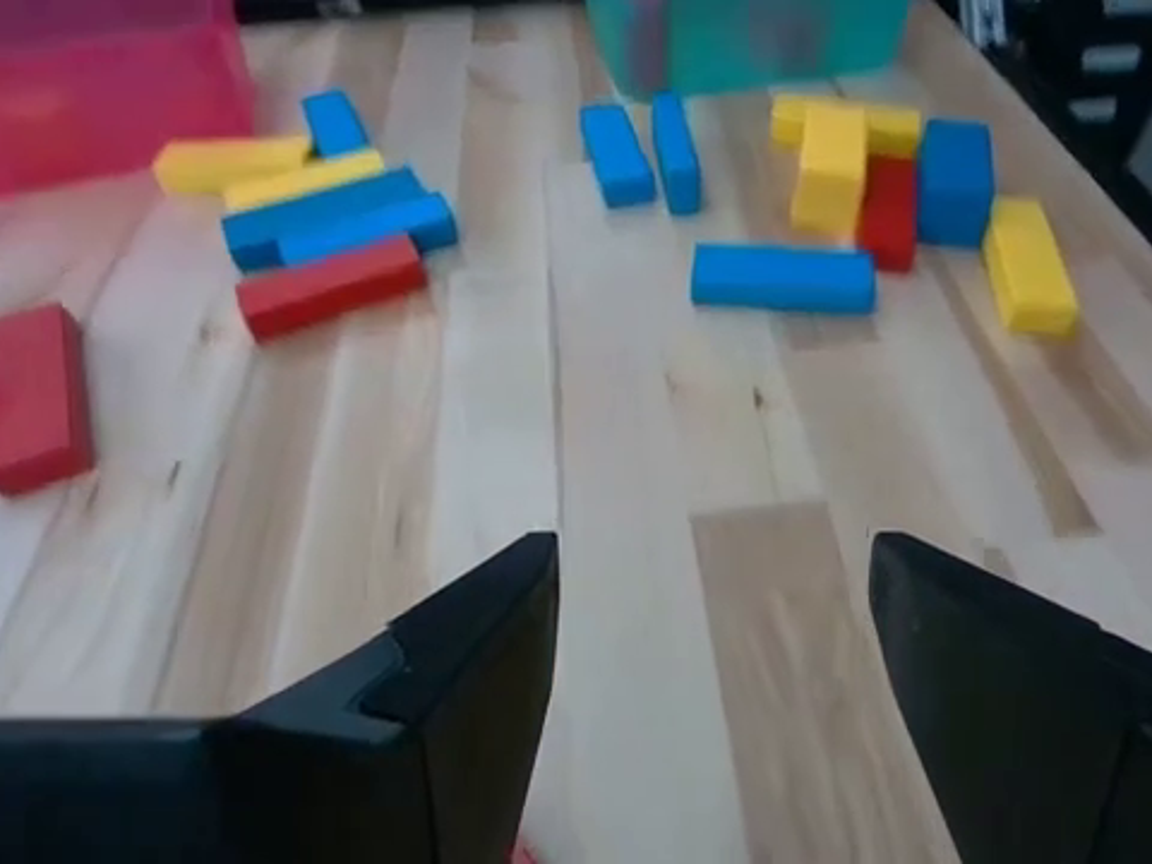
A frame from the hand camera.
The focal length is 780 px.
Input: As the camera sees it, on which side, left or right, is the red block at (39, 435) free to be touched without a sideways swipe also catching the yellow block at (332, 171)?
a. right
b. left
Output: b
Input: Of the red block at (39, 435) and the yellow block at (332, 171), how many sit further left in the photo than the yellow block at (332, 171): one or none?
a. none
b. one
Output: b
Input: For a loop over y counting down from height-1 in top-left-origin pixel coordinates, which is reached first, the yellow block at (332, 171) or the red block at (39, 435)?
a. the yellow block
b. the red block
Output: b
